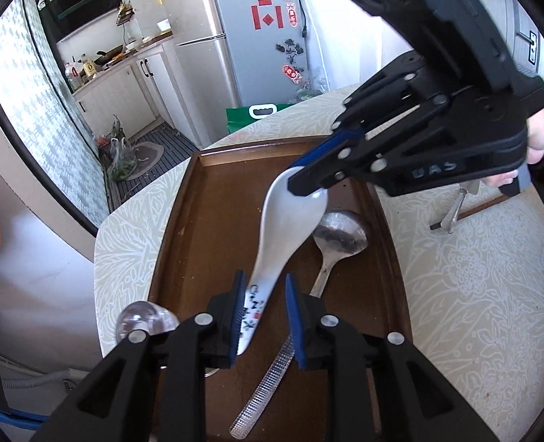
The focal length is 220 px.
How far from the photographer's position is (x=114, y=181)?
4.053ft

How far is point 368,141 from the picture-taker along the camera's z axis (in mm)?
100

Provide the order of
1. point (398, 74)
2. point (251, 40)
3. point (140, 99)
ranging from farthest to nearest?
point (140, 99) > point (251, 40) > point (398, 74)

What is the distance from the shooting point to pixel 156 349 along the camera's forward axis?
5.9 cm

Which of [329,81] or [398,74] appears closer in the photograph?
[398,74]

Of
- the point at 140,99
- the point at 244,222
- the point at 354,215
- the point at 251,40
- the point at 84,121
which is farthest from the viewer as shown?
the point at 140,99

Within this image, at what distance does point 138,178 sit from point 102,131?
26.89 inches

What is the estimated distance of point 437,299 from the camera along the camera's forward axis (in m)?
0.131

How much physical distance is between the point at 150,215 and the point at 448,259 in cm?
30.5

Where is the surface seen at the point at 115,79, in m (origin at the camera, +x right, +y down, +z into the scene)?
(-1.219, -1.120, 1.158)

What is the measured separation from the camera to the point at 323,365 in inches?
2.62

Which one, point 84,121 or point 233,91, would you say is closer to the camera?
point 233,91

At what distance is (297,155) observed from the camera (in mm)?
230

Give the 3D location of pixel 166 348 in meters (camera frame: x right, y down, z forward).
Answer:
(-0.035, 0.043, 0.060)

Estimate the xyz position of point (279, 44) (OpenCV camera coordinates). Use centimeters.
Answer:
(3.5, -66.2, 64.3)

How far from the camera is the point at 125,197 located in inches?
45.93

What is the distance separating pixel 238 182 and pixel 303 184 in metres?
0.096

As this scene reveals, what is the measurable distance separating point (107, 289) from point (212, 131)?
1.060 m

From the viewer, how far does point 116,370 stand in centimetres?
4.4

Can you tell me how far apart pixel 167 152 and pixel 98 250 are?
4.452 feet

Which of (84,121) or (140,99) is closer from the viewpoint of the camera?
(84,121)

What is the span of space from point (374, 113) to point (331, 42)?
33.75 inches

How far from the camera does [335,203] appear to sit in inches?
7.41
